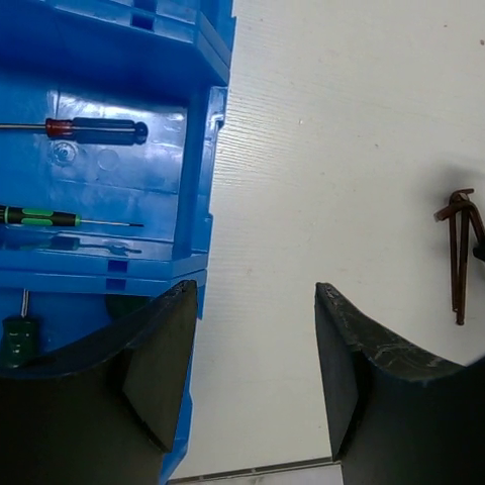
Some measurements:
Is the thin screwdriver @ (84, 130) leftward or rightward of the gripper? left
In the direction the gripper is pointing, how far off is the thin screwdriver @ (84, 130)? approx. 181 millimeters
